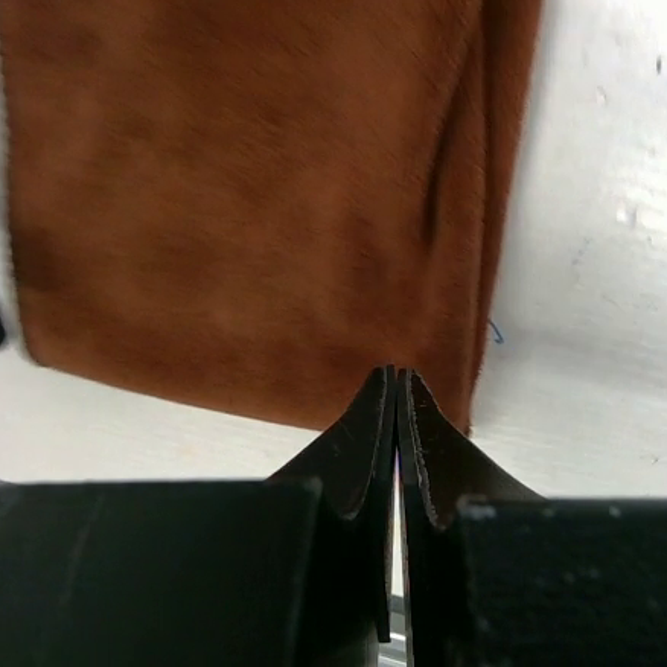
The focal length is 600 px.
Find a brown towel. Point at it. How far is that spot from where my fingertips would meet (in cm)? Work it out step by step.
Where the fingertips would meet: at (396, 383), depth ~ 14.9 cm
Brown towel: at (262, 127), depth ~ 15.8 cm
Ahead = object depth - fingertip depth = 15.8 - 14.9 = 0.9 cm
Right of the fingertips ~ -3.5 cm
Down from the fingertips ~ -6.6 cm
Distance = sqrt(ahead**2 + right**2 + down**2) = sqrt(0.9**2 + (-3.5)**2 + (-6.6)**2) = 7.5 cm
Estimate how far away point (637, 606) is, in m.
0.030
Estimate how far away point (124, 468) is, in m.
0.244
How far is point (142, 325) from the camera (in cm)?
18.7
